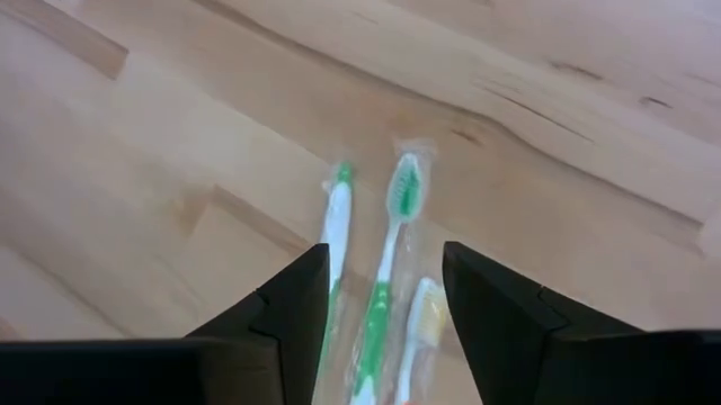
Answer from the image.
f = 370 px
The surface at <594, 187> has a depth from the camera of 17.2 cm.
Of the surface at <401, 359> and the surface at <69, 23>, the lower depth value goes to the surface at <401, 359>.
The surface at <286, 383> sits 6.6 cm from the camera.
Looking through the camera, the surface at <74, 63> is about 24.0 cm away.
